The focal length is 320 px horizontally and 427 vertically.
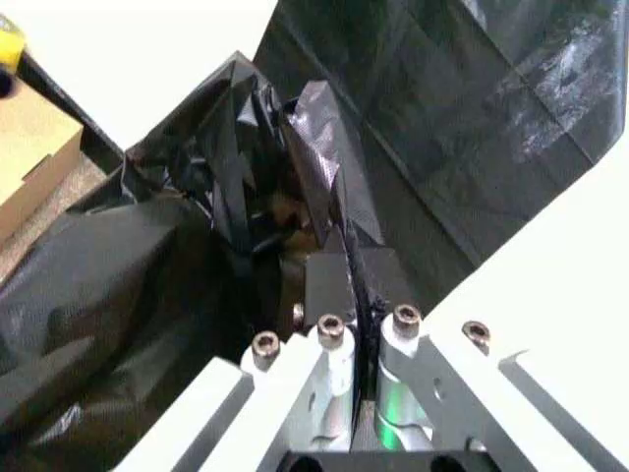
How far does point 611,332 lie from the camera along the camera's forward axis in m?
0.395

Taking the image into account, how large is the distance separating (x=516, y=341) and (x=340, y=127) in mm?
438

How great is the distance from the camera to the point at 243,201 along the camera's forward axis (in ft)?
0.484

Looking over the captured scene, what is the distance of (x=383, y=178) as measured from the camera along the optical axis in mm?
363

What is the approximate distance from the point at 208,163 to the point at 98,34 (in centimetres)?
43.7

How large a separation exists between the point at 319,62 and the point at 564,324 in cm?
39.5

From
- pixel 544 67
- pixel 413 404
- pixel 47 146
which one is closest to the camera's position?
pixel 413 404

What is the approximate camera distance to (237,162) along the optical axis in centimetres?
14.5

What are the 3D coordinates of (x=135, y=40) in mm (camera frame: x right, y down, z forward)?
(-243, -205, 439)

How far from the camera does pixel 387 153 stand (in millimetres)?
352

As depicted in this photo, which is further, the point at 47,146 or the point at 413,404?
the point at 47,146

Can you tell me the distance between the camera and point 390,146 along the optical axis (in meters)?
0.348

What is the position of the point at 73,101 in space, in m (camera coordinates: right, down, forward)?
(-0.376, -0.161, 0.501)

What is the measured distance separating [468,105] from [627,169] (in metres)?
0.183

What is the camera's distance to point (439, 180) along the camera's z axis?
13.66 inches

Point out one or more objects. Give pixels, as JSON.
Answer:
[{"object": "garbage bag", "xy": [196, 246]}]

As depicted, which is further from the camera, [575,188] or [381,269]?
[575,188]

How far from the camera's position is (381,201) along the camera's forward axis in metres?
0.372
